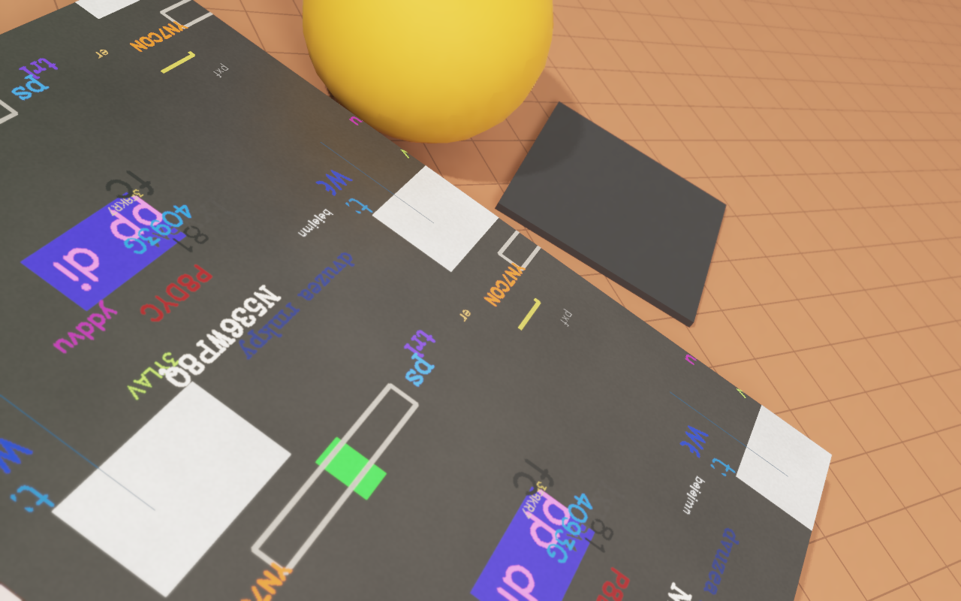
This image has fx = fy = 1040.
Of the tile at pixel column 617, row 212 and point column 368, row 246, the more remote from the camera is the tile at pixel column 617, row 212.
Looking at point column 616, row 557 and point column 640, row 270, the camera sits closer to point column 616, row 557.
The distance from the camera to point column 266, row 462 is 18cm.
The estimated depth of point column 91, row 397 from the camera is 17cm.
